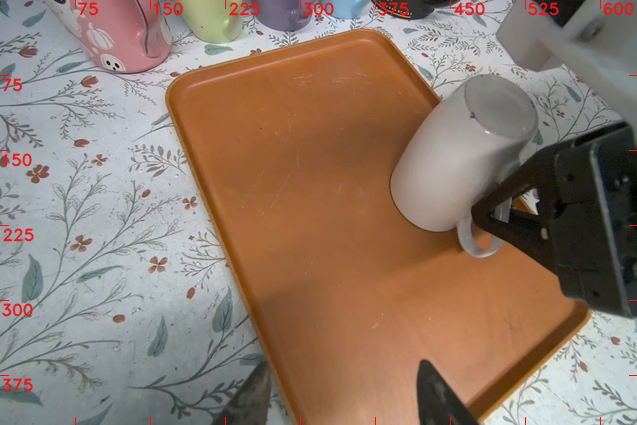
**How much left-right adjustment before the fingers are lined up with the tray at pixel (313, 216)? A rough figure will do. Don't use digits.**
Twenty-four millimetres left.

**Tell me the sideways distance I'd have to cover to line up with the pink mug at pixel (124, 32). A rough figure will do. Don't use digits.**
One hundred ninety-nine millimetres left.

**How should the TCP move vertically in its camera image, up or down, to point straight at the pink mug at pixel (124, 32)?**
Up.

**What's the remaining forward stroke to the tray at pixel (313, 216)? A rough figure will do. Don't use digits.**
One hundred fifty-four millimetres.

